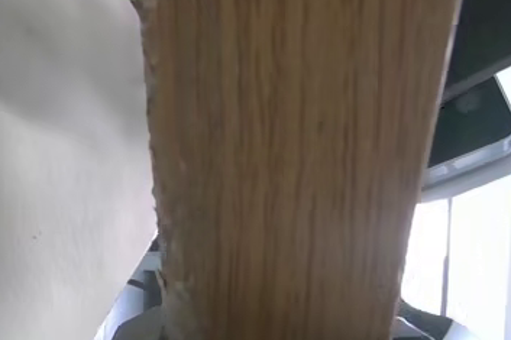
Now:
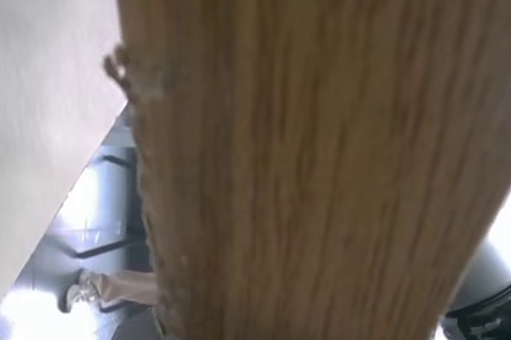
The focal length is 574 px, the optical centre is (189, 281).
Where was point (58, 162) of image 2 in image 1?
[117, 266]
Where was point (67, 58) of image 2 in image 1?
[130, 184]
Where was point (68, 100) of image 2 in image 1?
[128, 217]
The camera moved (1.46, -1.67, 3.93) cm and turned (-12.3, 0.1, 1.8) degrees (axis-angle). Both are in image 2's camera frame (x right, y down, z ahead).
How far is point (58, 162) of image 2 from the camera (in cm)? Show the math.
In image 1: (117, 266)
Lens distortion: small
Without the rotation = (117, 266) rotated by (12.3, -0.1, -1.8) degrees = (111, 142)
Shift in x = 111 - 58 = 53 px
Pixels from centre = 111 - 189 = -78 px
Depth = (focal length * move right - pixels from centre * move ahead) / shift = (574 * 1.46 - (-78) * 3.93) / 53 = (838.04 - (-306.54)) / 53 = 1144.58 / 53 = 21.6 cm
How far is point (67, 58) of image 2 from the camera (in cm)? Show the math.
In image 1: (130, 184)
Lens distortion: small
Without the rotation = (130, 184) rotated by (12.3, -0.1, -1.8) degrees = (120, 52)
Shift in x = 120 - 67 = 53 px
Pixels from centre = 120 - 189 = -69 px
Depth = (focal length * move right - pixels from centre * move ahead) / shift = (574 * 1.46 - (-69) * 3.93) / 53 = (838.04 - (-271.17)) / 53 = 1109.21 / 53 = 20.9 cm
